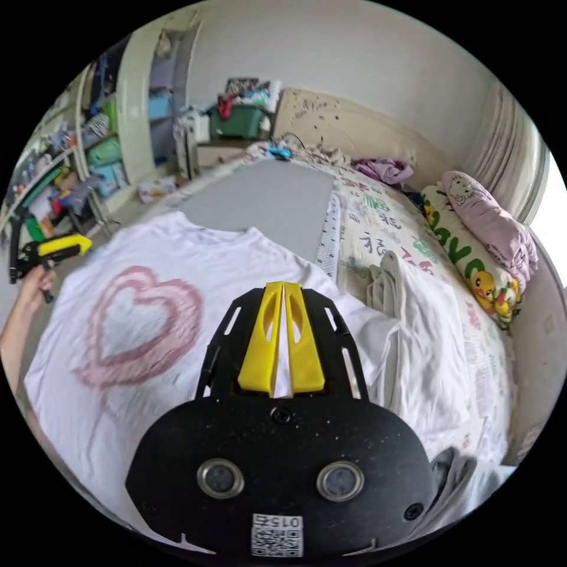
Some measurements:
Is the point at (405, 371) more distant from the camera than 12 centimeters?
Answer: Yes.
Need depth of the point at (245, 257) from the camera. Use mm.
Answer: Roughly 393 millimeters.
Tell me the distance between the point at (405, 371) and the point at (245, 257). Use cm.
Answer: Roughly 42.7 centimeters.
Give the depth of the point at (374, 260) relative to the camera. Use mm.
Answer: Roughly 489 millimeters.
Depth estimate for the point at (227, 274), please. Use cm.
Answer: Roughly 35.6 centimeters.
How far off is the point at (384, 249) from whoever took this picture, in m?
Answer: Roughly 0.545 meters.
